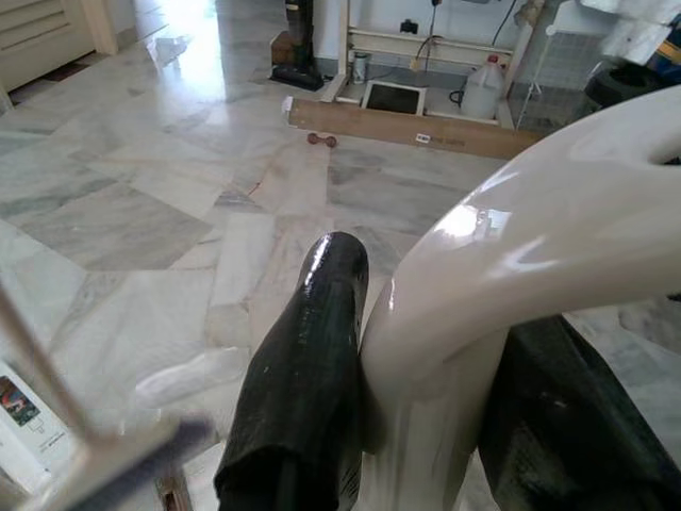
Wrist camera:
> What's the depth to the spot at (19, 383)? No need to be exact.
About 782 millimetres
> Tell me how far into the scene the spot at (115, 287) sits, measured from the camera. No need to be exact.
About 1008 millimetres
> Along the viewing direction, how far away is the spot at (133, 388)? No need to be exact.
About 833 millimetres
